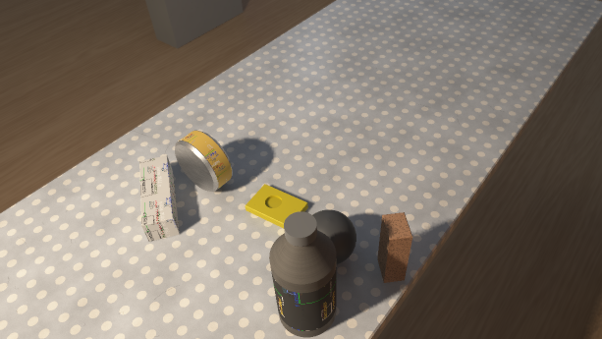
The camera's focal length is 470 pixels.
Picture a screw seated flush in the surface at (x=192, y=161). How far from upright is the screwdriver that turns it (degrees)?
~90 degrees
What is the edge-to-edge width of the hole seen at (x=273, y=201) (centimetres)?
~2 centimetres
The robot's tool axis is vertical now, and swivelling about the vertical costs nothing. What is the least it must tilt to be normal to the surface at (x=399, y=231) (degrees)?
~0 degrees
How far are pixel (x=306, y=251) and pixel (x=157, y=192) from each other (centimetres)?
~28 centimetres
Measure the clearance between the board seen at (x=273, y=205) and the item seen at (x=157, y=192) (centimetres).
~9 centimetres
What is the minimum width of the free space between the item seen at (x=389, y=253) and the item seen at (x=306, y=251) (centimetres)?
~6 centimetres
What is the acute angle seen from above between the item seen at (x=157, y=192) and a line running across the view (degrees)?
~75 degrees
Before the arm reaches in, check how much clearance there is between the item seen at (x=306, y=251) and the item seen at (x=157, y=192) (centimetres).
~17 centimetres
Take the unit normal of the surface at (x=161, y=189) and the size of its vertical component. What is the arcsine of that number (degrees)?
~90 degrees
